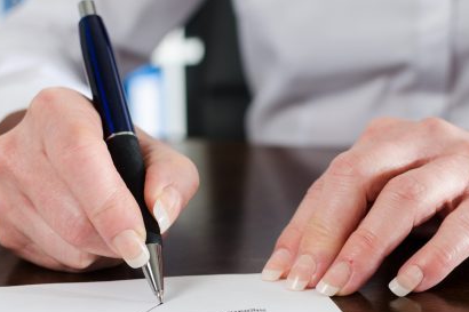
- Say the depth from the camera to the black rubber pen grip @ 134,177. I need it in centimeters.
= 46.9
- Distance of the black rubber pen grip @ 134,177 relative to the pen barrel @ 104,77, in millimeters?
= 62
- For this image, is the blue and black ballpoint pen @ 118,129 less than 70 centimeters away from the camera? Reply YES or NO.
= YES
